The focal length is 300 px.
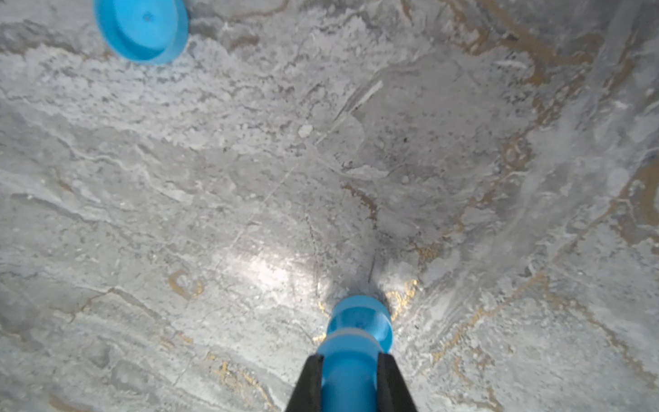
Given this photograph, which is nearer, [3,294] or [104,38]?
[104,38]

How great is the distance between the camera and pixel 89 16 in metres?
0.108

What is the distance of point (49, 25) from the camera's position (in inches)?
4.33

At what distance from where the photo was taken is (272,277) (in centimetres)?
12.6

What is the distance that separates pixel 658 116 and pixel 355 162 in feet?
0.343

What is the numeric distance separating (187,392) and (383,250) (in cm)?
11.0

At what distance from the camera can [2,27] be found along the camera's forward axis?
4.41 inches

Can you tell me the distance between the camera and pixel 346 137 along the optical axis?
108 millimetres

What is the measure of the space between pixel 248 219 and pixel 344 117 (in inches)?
2.03

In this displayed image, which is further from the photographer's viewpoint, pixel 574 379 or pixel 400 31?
pixel 574 379

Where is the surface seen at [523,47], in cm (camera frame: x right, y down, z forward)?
(6.4, -4.8, 9.4)

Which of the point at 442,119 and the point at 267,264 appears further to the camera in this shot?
the point at 267,264

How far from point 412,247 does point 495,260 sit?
0.033m

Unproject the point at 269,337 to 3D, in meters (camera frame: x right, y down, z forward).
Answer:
(-0.025, 0.052, 0.134)

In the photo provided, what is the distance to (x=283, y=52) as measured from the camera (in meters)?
0.104

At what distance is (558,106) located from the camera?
3.83 inches

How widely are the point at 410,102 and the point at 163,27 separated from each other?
85 millimetres

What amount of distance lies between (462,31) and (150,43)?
0.103 m

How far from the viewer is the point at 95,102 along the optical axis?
115 mm

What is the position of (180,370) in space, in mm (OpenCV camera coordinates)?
(-66, 69, 144)

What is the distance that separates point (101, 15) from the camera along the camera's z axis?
0.102m
